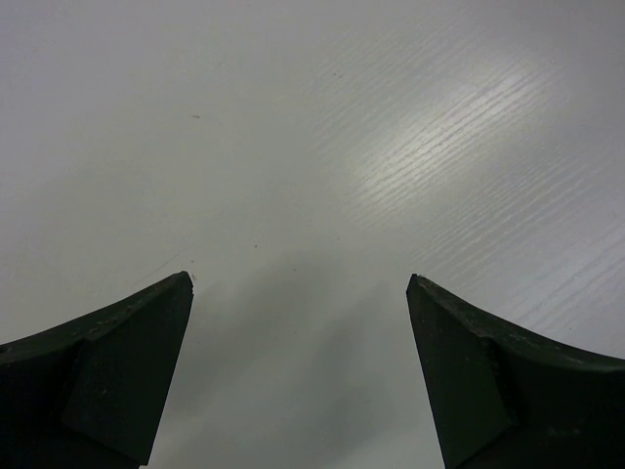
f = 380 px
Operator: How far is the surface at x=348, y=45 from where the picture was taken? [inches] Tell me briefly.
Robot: Approximately 8.6 inches.
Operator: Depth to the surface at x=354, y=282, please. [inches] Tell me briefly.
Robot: Somewhere near 8.5 inches.
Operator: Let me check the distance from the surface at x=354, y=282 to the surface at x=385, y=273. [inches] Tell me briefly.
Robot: About 0.7 inches, straight-line.
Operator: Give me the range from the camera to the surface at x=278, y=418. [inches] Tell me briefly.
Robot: Somewhere near 8.6 inches.
